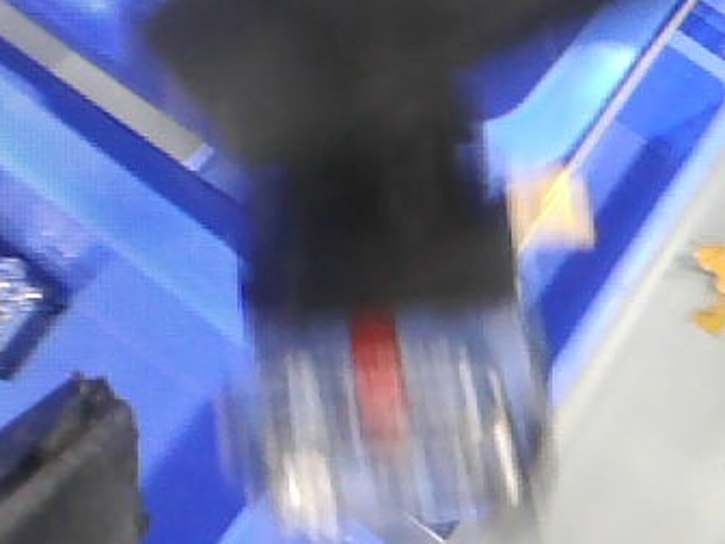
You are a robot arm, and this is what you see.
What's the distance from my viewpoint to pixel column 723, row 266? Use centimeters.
110 cm
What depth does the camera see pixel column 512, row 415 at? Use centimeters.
15 cm
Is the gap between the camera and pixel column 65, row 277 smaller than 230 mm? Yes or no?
no
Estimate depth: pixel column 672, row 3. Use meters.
0.25 m
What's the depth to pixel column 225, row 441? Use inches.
15 in
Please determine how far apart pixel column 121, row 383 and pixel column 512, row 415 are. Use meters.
0.25 m
